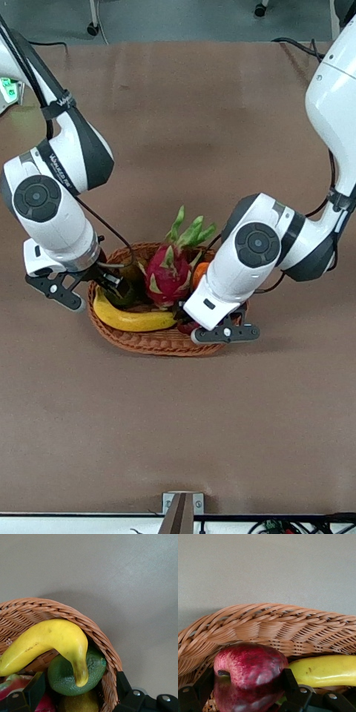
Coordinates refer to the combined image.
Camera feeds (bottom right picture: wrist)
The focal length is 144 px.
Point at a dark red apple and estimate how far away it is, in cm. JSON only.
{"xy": [249, 677], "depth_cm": 12.0}
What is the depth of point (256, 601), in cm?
18.7
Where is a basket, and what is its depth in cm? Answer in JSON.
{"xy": [260, 626], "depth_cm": 14.2}
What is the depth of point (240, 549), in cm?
17.9
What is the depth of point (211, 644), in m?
0.136
